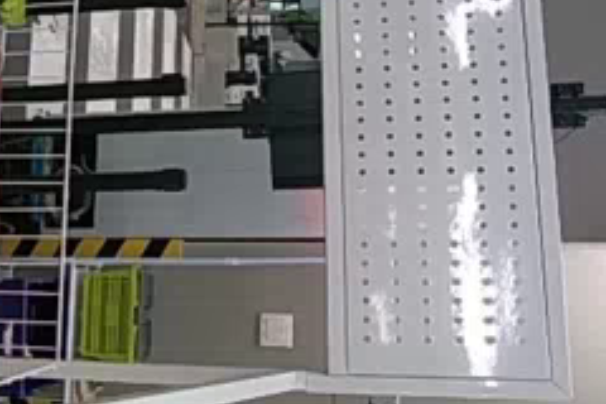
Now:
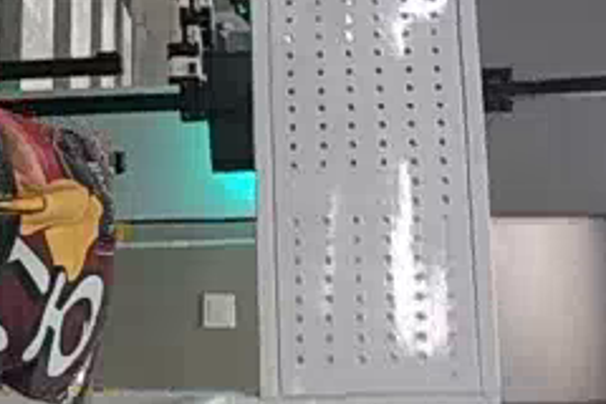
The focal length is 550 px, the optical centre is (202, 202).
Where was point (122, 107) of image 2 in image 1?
[184, 124]
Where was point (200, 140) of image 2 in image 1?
[261, 156]
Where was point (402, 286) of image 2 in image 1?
[468, 271]
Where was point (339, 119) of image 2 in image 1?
[405, 112]
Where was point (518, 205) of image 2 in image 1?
[594, 230]
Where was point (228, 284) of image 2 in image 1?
[286, 304]
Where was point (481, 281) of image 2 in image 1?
[549, 268]
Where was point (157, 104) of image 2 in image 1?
[219, 122]
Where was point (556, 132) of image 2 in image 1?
out of view
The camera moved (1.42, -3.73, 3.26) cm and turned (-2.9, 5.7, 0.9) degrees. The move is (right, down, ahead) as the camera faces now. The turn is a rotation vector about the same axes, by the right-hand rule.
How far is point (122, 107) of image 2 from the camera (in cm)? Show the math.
Same point in image 1: (184, 124)
Lens distortion: small
Corrected for the turn = (184, 124) rotated by (2.9, -5.7, -0.9) degrees = (127, 95)
Disparity in y = 95 - 107 = -12 px
Pixels from centre = 95 - 202 = -107 px
Depth = (focal length × move down - pixels from centre × move ahead) / disparity = (550 × (-3.73) - (-107) × 3.26) / (-12) = (-2051.5 - (-348.82)) / (-12) = -1702.68 / (-12) = 141.9 cm
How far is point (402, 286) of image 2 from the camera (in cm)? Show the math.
Same point in image 1: (468, 271)
Lens distortion: small
Corrected for the turn = (468, 271) rotated by (2.9, -5.7, -0.9) degrees = (403, 237)
Disparity in y = 237 - 286 = -49 px
Pixels from centre = 237 - 202 = 35 px
Depth = (focal length × move down - pixels from centre × move ahead) / disparity = (550 × (-3.73) - 35 × 3.26) / (-49) = (-2051.5 - 114.1) / (-49) = -2165.6 / (-49) = 44.2 cm
